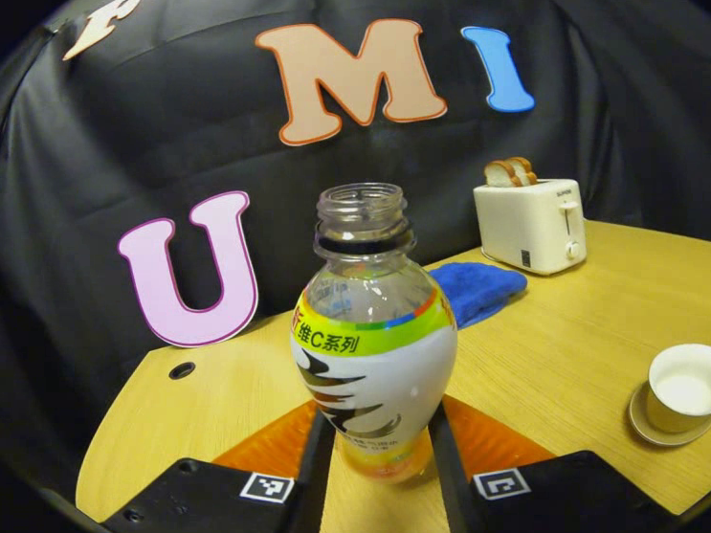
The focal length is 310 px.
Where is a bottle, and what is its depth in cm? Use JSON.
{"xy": [374, 325], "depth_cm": 7.6}
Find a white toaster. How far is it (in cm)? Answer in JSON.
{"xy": [531, 220], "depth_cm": 41.2}
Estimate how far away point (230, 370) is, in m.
0.364
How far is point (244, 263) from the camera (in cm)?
49.1
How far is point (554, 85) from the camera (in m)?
0.575
